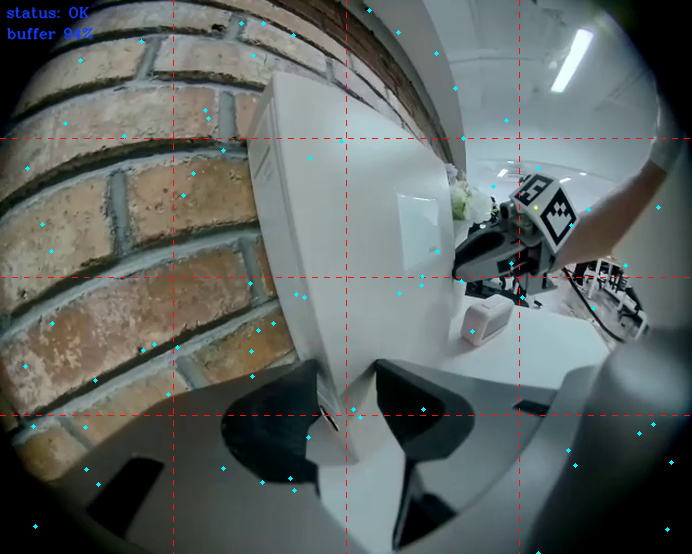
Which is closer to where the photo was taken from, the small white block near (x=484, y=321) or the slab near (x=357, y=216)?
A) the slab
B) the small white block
A) the slab
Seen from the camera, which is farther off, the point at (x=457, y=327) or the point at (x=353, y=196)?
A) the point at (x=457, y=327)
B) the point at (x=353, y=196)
A) the point at (x=457, y=327)
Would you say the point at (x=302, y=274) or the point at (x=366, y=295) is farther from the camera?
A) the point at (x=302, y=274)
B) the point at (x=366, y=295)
B) the point at (x=366, y=295)
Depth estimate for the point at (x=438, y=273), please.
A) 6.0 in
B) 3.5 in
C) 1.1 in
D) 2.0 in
A) 6.0 in
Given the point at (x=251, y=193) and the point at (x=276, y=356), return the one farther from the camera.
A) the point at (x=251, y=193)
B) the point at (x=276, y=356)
B) the point at (x=276, y=356)
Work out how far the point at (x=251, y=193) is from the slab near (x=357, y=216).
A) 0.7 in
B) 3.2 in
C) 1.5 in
B) 3.2 in
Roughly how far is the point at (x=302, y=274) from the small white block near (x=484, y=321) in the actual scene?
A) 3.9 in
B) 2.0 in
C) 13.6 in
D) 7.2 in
C) 13.6 in
